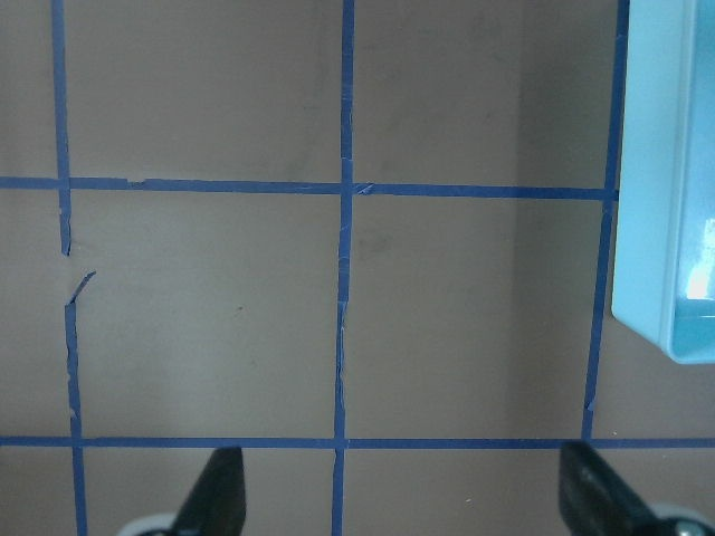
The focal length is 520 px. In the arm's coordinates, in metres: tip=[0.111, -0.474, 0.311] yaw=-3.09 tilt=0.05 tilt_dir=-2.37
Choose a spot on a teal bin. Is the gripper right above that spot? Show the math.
Teal bin: at (664, 278)
Where the gripper would land: (360, 304)
Gap right in the image ~ 0.233 m
Gap up in the image ~ 0.025 m
Image right, in the arm's axes = (cos(yaw), sin(yaw)) = (cos(-3.09), sin(-3.09)) = (-0.999, -0.052)
Image up, in the arm's axes = (-sin(yaw), cos(yaw)) = (0.052, -0.999)
Move = gap right * image right + gap up * image up = 0.233 * (-0.999, -0.052) + 0.025 * (0.052, -0.999) = (-0.231, -0.037) m
Goal = tip + move = (0.111, -0.474) + (-0.231, -0.037) = (-0.120, -0.511) m
Length of the move = sqrt((-0.231)**2 + (-0.037)**2) = 0.234 m
Lined up (within 0.02 m)? 0.234 >= 0.02, so no
